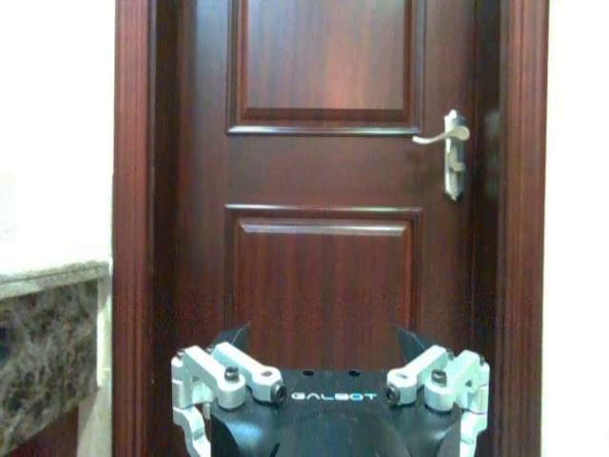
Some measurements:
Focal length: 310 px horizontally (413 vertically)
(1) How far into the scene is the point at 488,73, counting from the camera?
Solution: approximately 0.638 meters
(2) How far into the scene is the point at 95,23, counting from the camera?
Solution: approximately 0.607 meters
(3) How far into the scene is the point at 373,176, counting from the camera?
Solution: approximately 0.694 meters
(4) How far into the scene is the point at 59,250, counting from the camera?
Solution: approximately 0.543 meters
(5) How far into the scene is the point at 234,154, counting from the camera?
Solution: approximately 0.702 meters
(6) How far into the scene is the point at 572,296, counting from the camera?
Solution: approximately 0.586 meters
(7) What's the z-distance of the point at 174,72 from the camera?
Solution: approximately 0.678 meters
